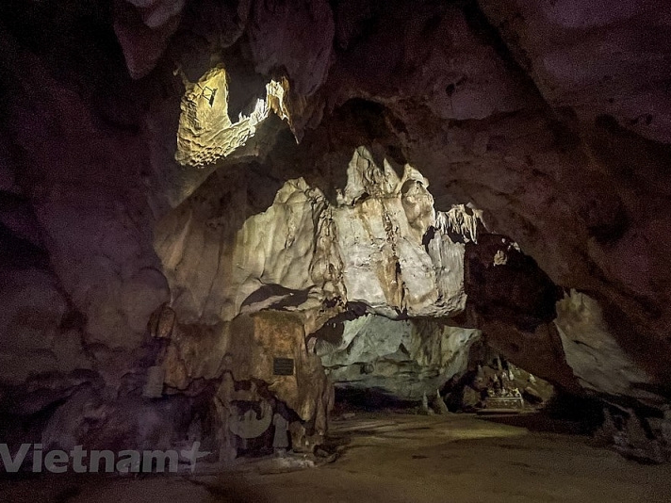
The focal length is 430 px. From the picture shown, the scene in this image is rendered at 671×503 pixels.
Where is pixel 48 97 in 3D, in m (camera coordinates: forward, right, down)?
(4.25, -2.85, -1.53)

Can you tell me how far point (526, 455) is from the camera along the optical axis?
250 inches

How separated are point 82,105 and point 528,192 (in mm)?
4923

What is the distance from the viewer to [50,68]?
4.10 metres

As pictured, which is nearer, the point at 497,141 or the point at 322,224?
the point at 497,141

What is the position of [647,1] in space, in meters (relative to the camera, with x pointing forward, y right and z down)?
(2.80, 2.04, -1.63)

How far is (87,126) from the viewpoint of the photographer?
4.50 meters

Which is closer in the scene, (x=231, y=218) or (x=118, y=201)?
(x=118, y=201)

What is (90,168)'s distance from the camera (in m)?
4.76

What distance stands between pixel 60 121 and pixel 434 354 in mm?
11148

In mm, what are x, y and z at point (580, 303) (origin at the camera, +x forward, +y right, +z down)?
(5747, 3281, 701)

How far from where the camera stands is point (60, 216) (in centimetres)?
486

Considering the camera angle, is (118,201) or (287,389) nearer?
(118,201)

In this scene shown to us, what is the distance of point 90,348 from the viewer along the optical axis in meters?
5.48

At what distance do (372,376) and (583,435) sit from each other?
625cm

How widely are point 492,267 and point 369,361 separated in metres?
6.03

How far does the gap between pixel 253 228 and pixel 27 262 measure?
3.01 metres

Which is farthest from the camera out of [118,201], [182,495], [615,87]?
[118,201]

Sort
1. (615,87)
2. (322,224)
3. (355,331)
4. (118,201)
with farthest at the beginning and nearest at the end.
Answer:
(355,331)
(322,224)
(118,201)
(615,87)

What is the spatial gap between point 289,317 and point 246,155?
3.35 meters

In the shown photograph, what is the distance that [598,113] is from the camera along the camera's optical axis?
370 cm

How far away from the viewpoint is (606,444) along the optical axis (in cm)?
725

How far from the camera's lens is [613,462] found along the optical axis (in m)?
5.90
